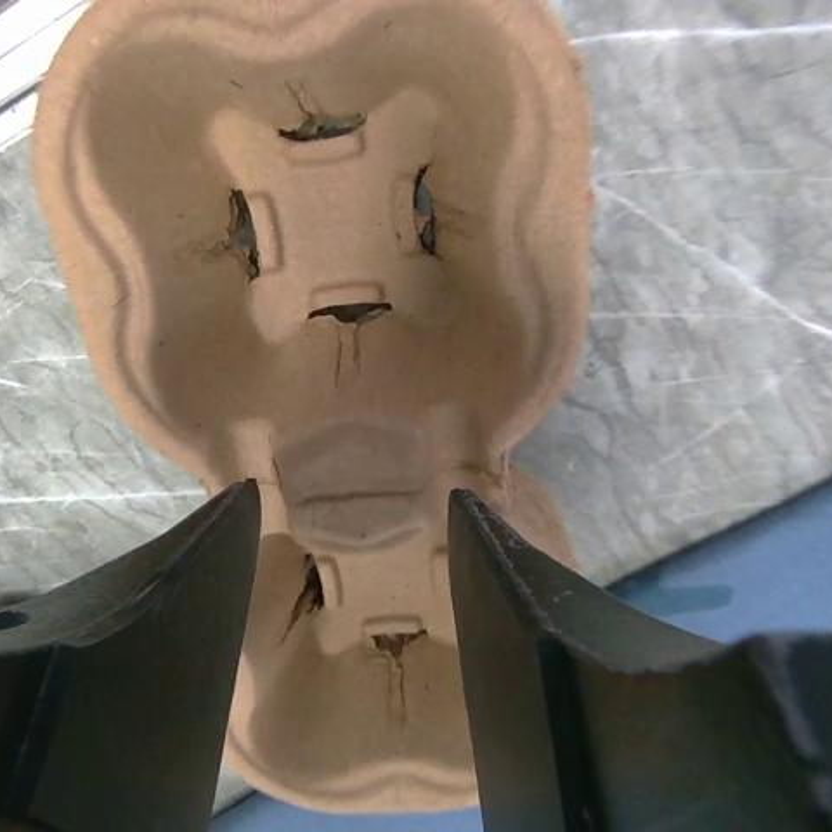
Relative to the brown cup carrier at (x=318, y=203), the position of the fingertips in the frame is lower.
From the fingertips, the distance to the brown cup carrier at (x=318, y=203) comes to 7 centimetres.
